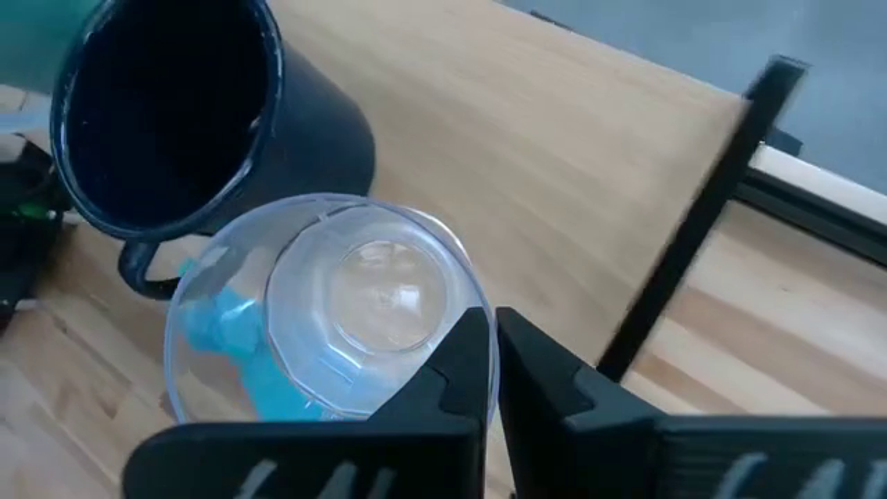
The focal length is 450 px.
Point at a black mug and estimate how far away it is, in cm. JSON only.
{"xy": [204, 129], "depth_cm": 21.5}
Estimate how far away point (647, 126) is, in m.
0.197
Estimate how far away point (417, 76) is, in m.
0.230
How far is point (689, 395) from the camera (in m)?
0.322
